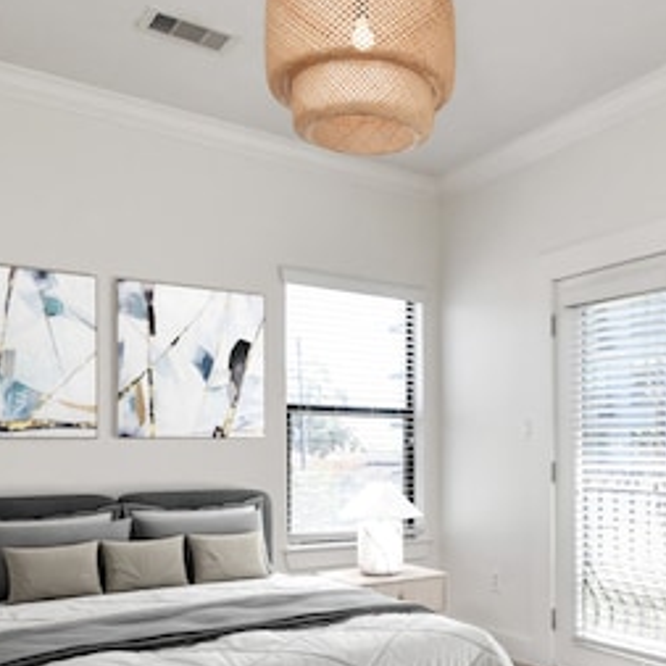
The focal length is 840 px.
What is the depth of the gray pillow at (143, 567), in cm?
365.8
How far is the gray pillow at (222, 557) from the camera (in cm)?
386.9
